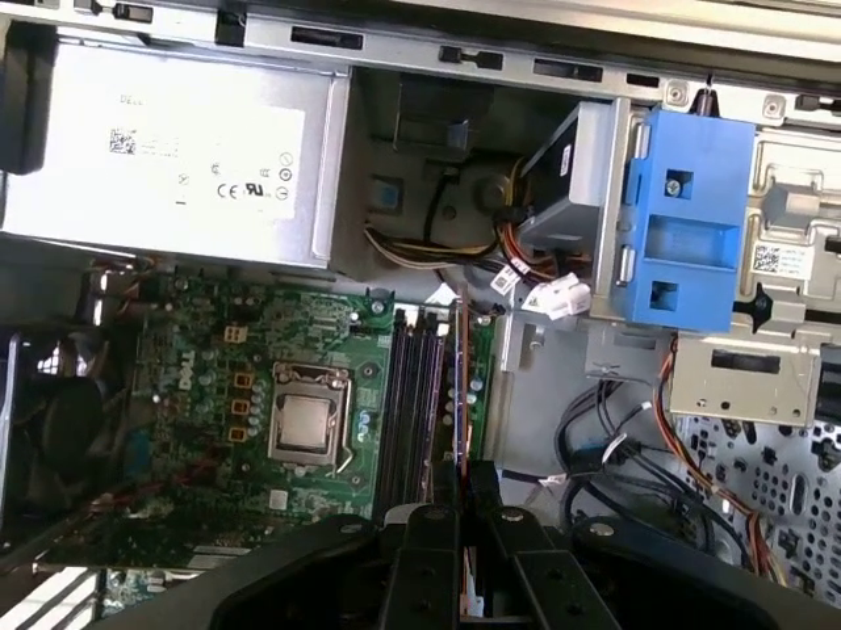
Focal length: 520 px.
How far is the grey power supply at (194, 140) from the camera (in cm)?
20.2
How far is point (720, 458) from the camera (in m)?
0.33
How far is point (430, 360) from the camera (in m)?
0.34
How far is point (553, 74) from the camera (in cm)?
19.9
